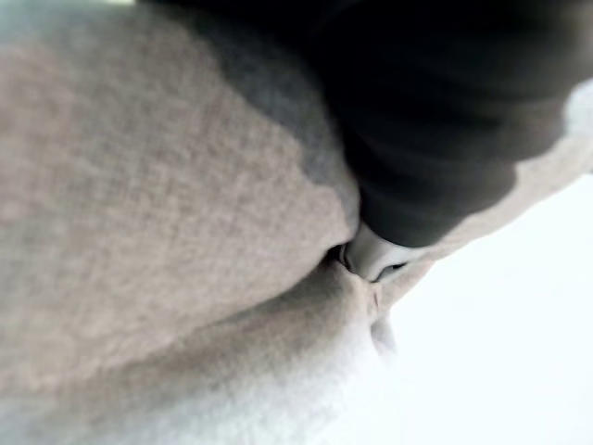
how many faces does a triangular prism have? A triangular prism has five faces.
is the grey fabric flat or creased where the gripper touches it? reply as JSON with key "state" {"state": "creased"}
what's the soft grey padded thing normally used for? It looks like a cushion, normally used for sitting on or leaning against comfortably.
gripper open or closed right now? Can't tell, tip is mostly hidden
The grey cushion seen at (167, 186) — depth? Report lengths in meters. Roughly is fine. Tell me briefly. Close to 0.05 m.
Find the distance between the grey cushion seen at (167, 186) and pixel (210, 385). Report lengths in meters. Roughly is fine. Tell me briefly. That's roughly 0.05 m.
I'd like the distance from the camera to pixel (89, 332). Report lengths in meters. Roughly is fine. Tell me briefly. I'd estimate 0.05 m.
